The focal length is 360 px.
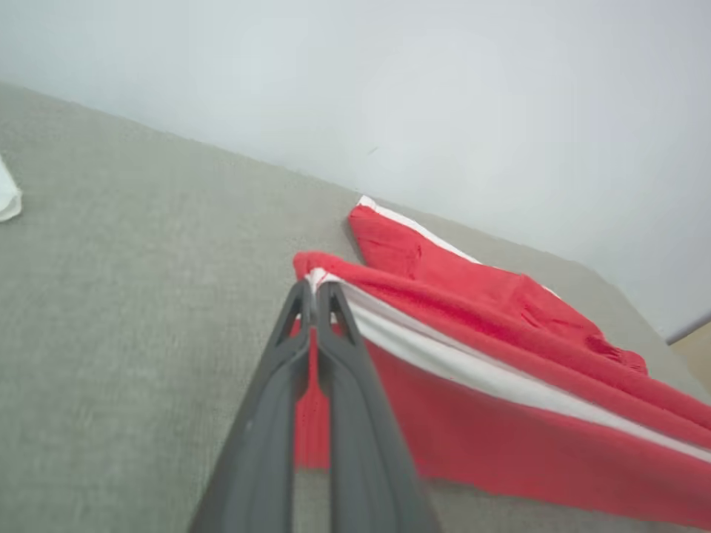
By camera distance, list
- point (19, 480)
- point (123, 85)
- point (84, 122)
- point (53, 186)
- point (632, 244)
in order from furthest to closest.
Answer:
point (632, 244)
point (123, 85)
point (84, 122)
point (53, 186)
point (19, 480)

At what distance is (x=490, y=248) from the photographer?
0.516m

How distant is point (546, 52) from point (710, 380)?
3.519 ft

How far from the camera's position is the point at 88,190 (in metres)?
0.216

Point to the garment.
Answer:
(501, 386)

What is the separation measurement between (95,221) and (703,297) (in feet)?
4.626

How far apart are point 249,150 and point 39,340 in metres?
0.429

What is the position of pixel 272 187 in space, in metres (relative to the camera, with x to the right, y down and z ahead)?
(-0.079, -0.075, 0.338)

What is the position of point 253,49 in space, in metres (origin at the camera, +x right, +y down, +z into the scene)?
(-0.125, -0.269, 0.436)

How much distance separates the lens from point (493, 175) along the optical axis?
0.643m

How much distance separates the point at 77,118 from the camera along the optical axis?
10.74 inches

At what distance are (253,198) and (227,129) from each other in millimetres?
250

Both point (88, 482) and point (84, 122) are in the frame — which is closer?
point (88, 482)

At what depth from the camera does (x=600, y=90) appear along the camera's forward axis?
58.1 cm

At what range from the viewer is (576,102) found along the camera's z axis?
58.6cm

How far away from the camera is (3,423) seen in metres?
0.116

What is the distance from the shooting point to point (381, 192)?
0.612 metres

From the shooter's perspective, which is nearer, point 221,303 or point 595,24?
point 221,303
